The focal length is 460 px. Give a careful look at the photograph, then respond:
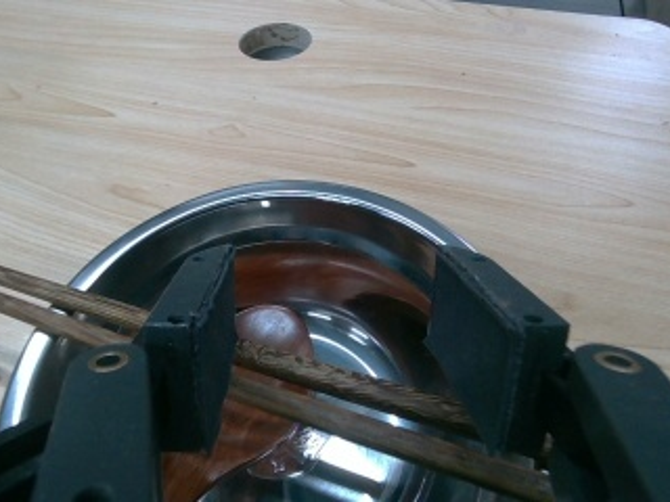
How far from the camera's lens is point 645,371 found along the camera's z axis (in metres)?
0.067

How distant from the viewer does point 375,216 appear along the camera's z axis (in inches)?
5.76

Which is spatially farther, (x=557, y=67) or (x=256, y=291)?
(x=557, y=67)

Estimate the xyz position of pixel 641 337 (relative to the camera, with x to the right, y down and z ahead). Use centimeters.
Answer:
(11.1, 3.2, 17.5)

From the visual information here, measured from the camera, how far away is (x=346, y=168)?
23.0 cm

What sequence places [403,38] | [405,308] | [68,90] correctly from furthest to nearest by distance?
[403,38] > [68,90] > [405,308]

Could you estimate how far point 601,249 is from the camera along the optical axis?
200 mm

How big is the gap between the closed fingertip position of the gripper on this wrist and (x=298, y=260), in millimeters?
48

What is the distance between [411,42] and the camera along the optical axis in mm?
302

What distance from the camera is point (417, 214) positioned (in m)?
0.144

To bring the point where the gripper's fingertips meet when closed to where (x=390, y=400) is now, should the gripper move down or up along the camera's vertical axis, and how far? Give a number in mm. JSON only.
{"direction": "down", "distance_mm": 21}

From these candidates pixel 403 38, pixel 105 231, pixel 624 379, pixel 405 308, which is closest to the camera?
pixel 624 379

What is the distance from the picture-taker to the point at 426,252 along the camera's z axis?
14.1cm

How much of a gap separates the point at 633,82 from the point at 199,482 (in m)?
0.302

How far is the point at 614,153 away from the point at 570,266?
0.264 ft

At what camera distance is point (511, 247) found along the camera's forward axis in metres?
0.200

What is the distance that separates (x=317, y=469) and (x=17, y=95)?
0.289m

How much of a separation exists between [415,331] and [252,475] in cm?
6.9

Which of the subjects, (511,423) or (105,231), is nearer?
(511,423)

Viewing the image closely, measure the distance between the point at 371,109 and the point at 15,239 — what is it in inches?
7.66

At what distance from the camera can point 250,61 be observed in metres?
0.291

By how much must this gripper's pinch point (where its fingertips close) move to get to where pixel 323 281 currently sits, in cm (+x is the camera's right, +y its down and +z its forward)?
(-0.3, 0.4, 4.7)

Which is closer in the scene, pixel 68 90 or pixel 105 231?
pixel 105 231

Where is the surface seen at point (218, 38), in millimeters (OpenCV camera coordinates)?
(-81, -148, 309)

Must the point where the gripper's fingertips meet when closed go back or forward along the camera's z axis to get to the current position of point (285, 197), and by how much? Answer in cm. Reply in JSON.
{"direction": "forward", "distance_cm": 3.8}

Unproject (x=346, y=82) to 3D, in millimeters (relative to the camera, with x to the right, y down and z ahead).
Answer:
(6, -101, 275)

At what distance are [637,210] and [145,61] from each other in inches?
11.56
